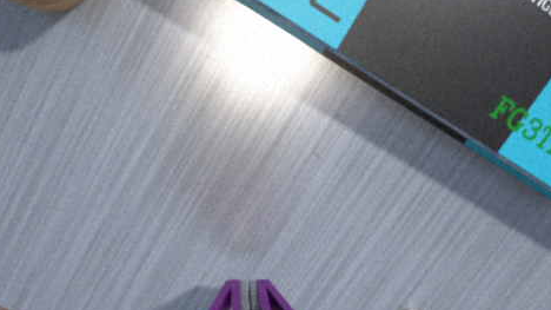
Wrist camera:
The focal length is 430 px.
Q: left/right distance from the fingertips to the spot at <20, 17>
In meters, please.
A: 0.063 left
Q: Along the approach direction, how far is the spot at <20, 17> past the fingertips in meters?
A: 0.014
